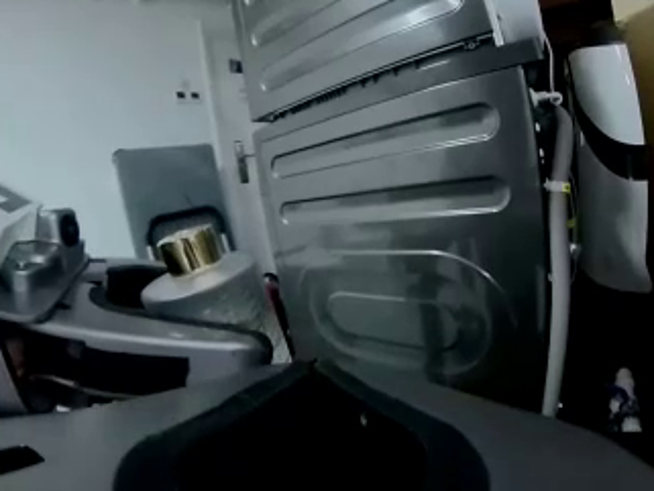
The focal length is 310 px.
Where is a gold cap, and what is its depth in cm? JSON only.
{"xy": [190, 249], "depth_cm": 14.3}
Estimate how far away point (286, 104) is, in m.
0.537
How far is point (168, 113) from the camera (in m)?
1.921
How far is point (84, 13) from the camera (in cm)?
148.9
